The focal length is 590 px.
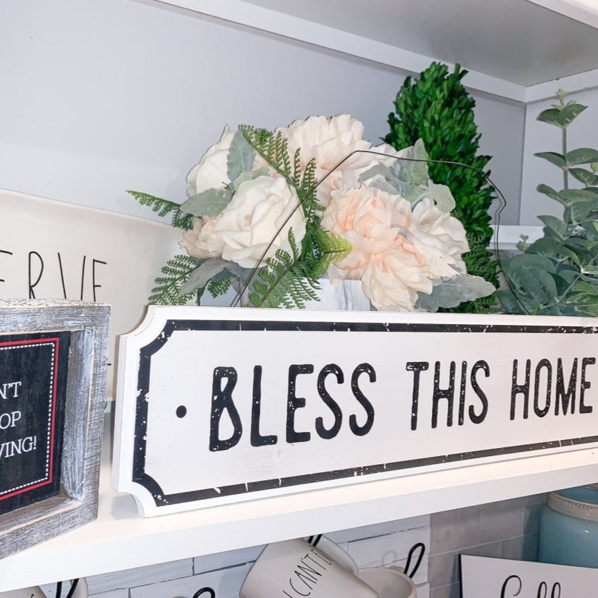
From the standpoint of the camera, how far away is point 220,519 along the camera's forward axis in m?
0.41

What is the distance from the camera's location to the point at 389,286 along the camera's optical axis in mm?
532

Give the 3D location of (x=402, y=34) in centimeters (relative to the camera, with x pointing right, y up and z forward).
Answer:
(15, 37, 83)

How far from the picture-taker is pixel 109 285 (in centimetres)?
62

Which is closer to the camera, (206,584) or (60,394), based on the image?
(60,394)

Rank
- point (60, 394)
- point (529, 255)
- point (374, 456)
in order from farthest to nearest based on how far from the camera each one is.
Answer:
point (529, 255) → point (374, 456) → point (60, 394)

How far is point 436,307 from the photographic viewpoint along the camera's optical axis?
1.97 ft

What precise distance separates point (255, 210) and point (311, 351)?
14 centimetres

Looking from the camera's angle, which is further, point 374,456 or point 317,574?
point 317,574

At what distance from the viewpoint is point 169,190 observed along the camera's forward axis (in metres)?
0.74

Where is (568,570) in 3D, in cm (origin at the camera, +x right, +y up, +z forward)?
(42, -42, 91)

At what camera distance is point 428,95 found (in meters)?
0.77

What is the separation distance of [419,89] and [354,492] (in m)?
0.54

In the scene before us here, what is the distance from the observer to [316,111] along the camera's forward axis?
2.78 ft

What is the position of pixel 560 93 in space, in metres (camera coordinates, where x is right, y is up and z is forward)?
(0.32, 0.25, 0.71)

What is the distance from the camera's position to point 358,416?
48 cm

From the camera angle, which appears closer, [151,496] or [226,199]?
[151,496]

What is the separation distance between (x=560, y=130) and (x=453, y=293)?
60cm

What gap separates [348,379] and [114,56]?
491 millimetres

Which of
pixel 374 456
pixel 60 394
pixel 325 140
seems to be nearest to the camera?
pixel 60 394

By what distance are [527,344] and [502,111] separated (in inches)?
23.8

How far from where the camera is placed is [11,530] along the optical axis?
0.34 meters

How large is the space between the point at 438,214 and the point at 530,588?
2.22 feet
